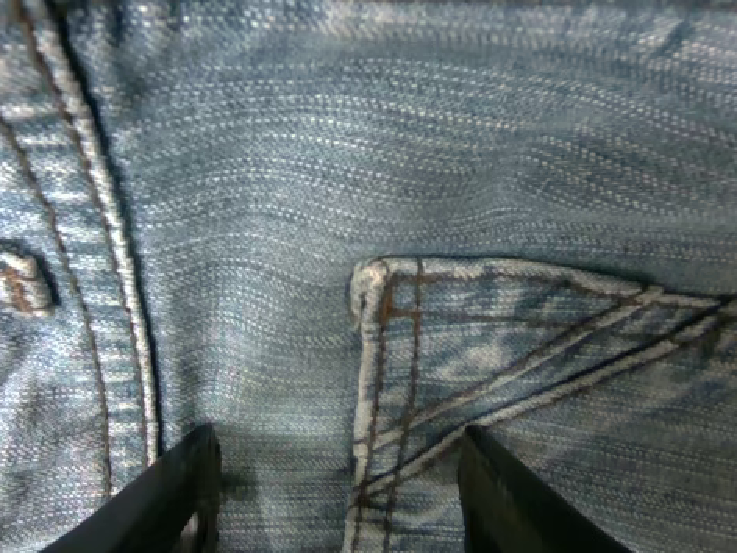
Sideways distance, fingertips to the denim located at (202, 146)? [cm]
2.1 to the left
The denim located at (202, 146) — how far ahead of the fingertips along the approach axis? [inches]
0.4
